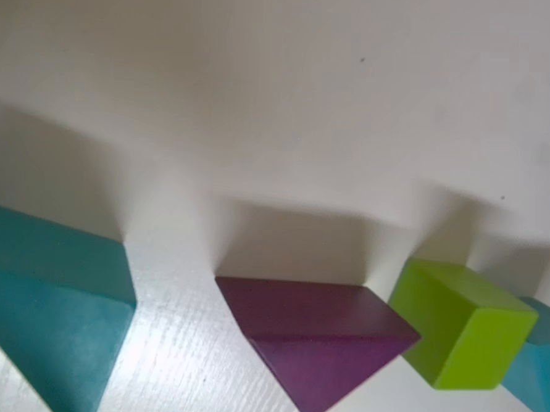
Query: For my depth test, please say which of the spot at pixel x=79, y=353 and the spot at pixel x=328, y=343 is the farther object.
Result: The spot at pixel x=328, y=343.
Query: What's the z-distance of the spot at pixel x=521, y=73 from the camera in cm? Roughly is fine.
Result: 15 centimetres.
Query: Which sits closer to the camera, the spot at pixel x=38, y=362 or the spot at pixel x=387, y=90, in this frame?
Result: The spot at pixel x=38, y=362.
Query: Estimate the distance that separates the spot at pixel x=108, y=36 and the spot at pixel x=387, y=90. Measure in cm. Roughly is fine.
Result: 8 centimetres.
Query: Depth estimate for the spot at pixel x=108, y=36, please. Measure in cm. Roughly is fine.
Result: 9 centimetres.
Query: what depth is the spot at pixel x=2, y=24 at
Measure in cm. Roughly is fine.
Result: 8 centimetres.
